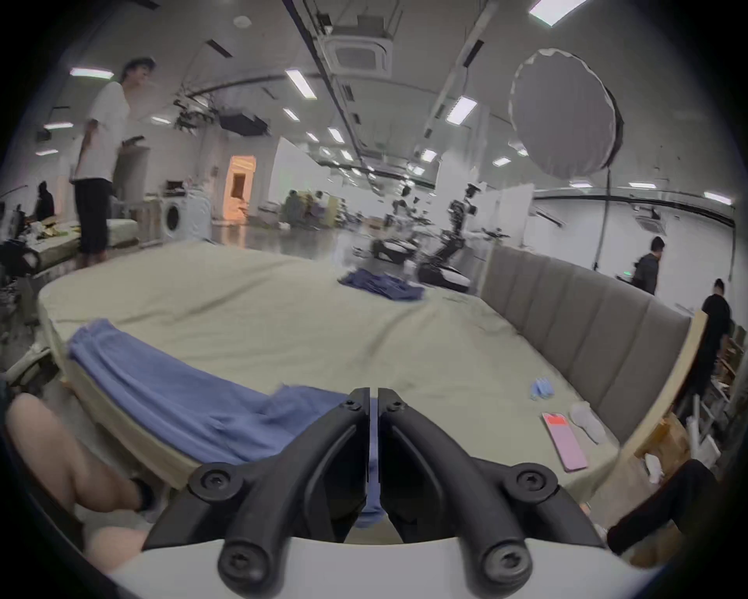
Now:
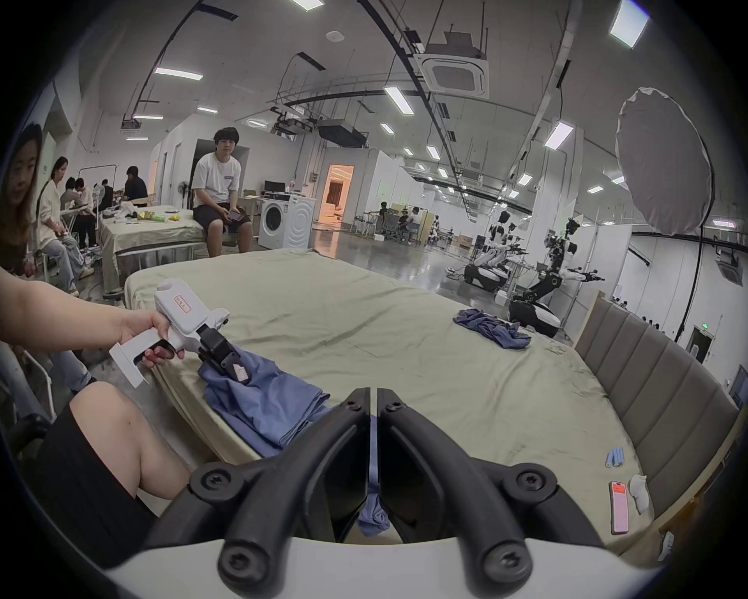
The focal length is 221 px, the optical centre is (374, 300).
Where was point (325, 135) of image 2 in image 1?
[226, 125]
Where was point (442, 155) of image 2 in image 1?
[346, 137]
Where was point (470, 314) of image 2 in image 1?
[356, 273]
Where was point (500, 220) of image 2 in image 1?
[403, 194]
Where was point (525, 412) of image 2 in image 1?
[414, 353]
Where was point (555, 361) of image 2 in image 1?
[455, 308]
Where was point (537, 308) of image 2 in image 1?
[443, 270]
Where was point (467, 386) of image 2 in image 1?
[342, 334]
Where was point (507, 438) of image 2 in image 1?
[388, 380]
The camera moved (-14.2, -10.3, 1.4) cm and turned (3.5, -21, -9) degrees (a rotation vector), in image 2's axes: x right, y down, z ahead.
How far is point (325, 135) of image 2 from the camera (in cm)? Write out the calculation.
In image 1: (226, 125)
Lens distortion: too large to triangulate
Depth by eye ≈ 605.7 cm
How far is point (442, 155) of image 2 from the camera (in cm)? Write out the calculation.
In image 1: (346, 137)
Lens distortion: too large to triangulate
Depth by eye ≈ 693.2 cm
